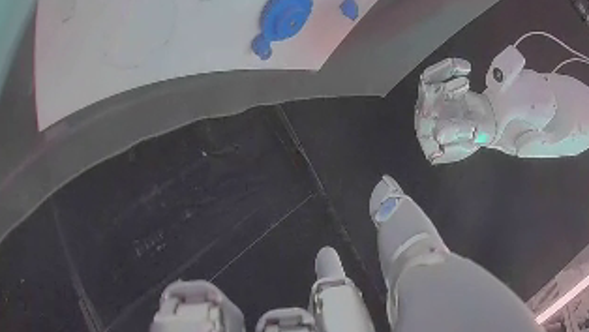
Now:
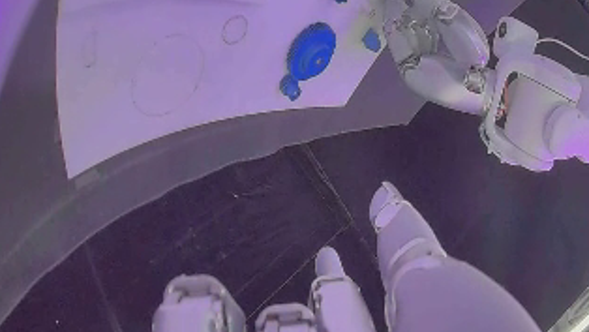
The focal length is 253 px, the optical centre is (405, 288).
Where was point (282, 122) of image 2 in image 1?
[252, 81]
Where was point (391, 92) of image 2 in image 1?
[367, 62]
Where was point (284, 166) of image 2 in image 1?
[255, 126]
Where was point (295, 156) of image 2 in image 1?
[266, 117]
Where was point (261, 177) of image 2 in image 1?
[232, 136]
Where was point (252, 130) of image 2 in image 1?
[221, 87]
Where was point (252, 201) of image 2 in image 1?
[221, 160]
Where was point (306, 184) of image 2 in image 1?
[277, 147]
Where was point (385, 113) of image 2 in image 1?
[361, 82]
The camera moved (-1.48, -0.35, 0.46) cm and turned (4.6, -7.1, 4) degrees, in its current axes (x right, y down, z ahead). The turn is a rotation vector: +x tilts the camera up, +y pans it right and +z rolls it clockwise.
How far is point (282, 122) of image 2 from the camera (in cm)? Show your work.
Same point in image 1: (252, 81)
Lens distortion: too large to triangulate
Estimated depth ≈ 30.7 cm
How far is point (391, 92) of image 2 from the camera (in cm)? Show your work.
Same point in image 1: (367, 62)
Lens distortion: too large to triangulate
Estimated depth ≈ 49.9 cm
